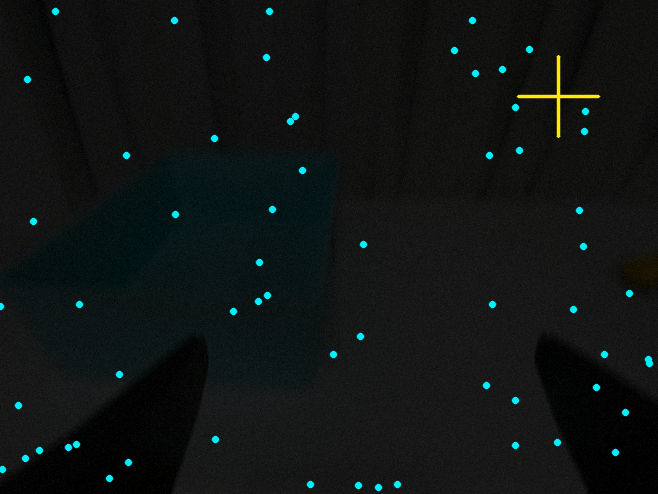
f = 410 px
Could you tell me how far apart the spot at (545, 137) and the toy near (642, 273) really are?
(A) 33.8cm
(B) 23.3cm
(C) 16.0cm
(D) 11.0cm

(B) 23.3cm

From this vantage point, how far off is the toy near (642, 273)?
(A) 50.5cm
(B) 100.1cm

(A) 50.5cm

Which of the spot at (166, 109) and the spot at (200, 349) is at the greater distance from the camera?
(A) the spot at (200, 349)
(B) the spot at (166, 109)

(B) the spot at (166, 109)

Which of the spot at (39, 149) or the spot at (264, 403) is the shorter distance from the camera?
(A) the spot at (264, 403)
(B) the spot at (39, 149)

(A) the spot at (264, 403)

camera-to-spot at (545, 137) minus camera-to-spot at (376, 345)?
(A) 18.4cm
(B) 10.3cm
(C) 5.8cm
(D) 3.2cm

(A) 18.4cm

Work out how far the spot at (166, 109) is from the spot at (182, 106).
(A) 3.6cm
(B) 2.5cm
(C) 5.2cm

(B) 2.5cm

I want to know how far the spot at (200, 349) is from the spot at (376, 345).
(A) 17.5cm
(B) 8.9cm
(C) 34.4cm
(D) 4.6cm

(C) 34.4cm

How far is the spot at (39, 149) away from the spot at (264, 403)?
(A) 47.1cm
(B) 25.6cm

(A) 47.1cm

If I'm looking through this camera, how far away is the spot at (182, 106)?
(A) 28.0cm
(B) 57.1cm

(B) 57.1cm

